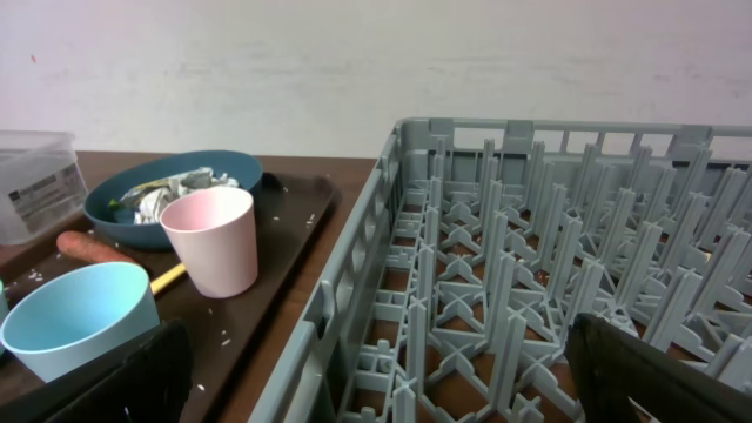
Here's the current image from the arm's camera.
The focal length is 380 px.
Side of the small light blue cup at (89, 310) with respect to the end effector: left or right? Left.
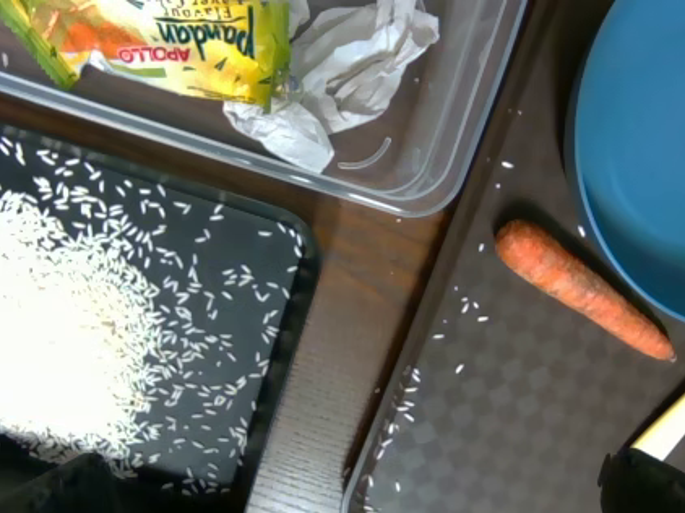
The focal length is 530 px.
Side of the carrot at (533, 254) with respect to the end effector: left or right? Right.
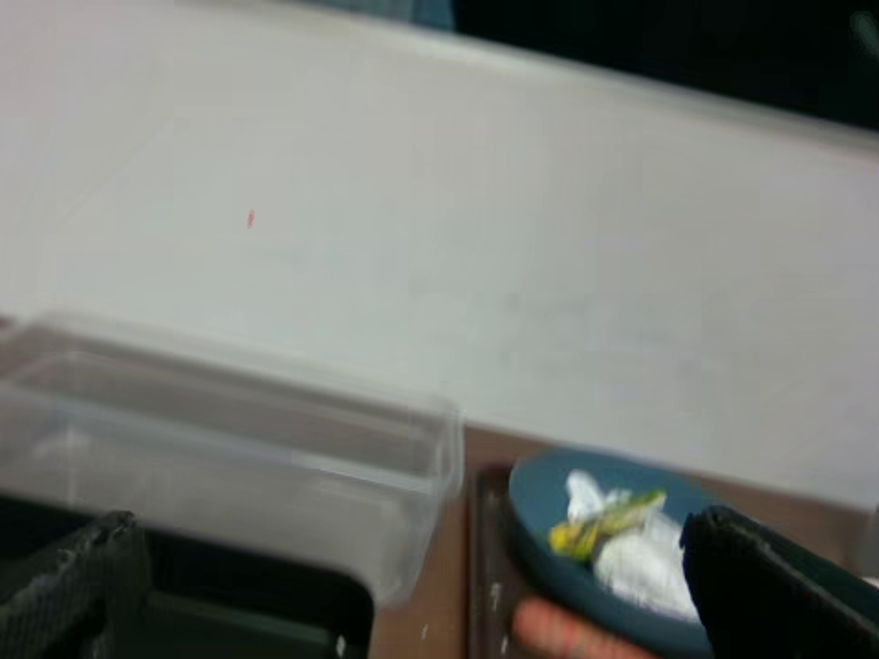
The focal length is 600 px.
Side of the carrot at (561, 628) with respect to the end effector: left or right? Right.
